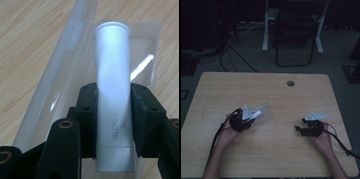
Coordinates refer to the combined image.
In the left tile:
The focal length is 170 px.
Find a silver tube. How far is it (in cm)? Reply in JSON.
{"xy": [112, 95], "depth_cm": 9.4}
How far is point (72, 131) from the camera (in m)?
0.069
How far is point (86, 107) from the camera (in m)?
0.080
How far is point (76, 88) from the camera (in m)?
0.172
